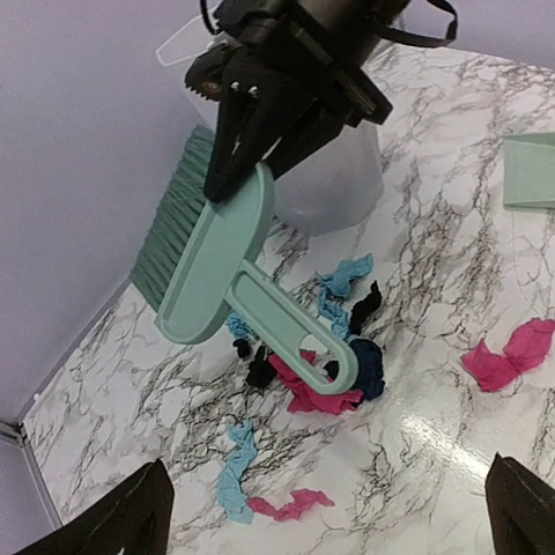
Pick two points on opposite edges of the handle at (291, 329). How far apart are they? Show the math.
Physical span ≈ 2.2 cm
Endpoints: (274, 351), (307, 312)
Span in the image = √((307 - 274)² + (351 - 312)²) = 51 px
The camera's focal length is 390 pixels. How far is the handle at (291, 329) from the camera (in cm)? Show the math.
Distance from the camera = focal length × physical span / span in the image = 390 × 2.2 / 51 = 16.8 cm
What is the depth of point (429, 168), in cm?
52.7
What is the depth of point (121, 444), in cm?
43.7
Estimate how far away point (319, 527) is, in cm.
32.5
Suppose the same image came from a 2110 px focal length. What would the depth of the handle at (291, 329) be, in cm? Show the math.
Distance from the camera = focal length × physical span / span in the image = 2110 × 2.2 / 51 = 91.0 cm
